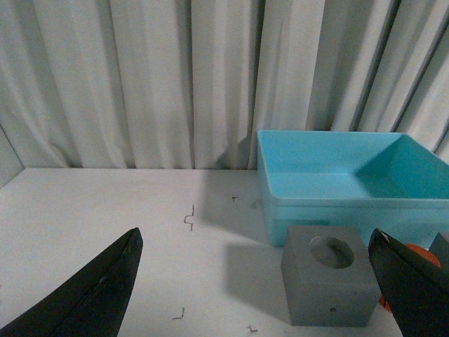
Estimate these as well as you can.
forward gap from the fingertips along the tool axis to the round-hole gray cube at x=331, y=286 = 11.5cm.
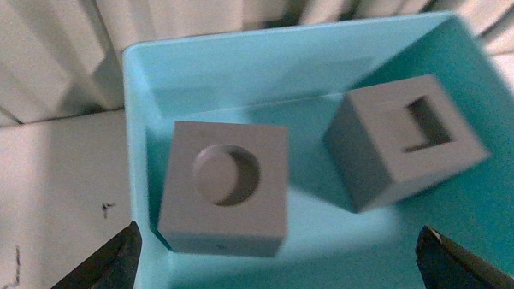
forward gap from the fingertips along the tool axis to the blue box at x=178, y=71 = 23.1cm.
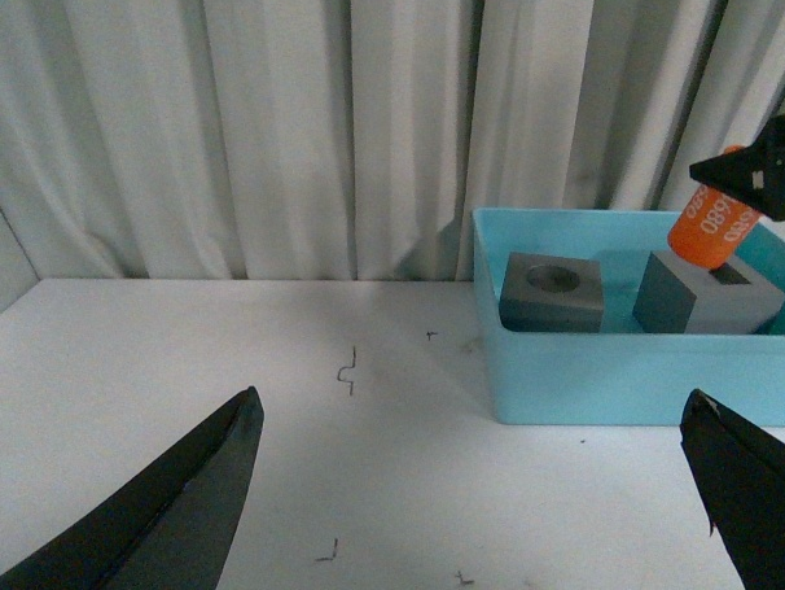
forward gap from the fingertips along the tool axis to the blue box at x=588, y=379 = 23.8cm.
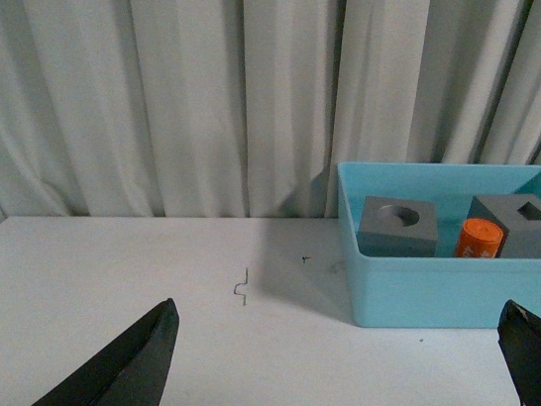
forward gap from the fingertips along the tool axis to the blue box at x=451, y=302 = 24.0cm.
